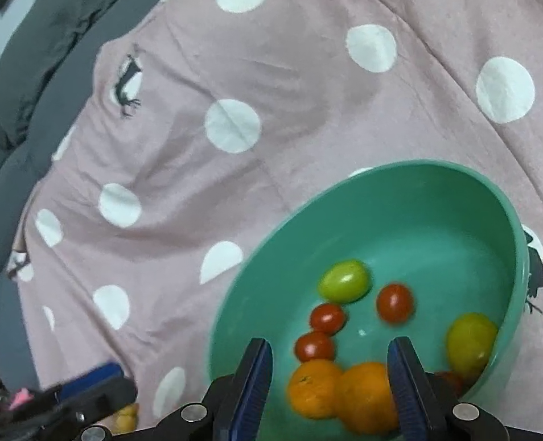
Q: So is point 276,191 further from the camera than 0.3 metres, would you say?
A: yes
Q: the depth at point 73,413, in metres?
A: 0.14 metres
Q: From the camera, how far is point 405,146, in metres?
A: 0.37 metres
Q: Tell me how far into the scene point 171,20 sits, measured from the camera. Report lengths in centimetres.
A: 41 centimetres
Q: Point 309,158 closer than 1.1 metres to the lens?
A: yes
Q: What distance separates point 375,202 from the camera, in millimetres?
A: 258 millimetres
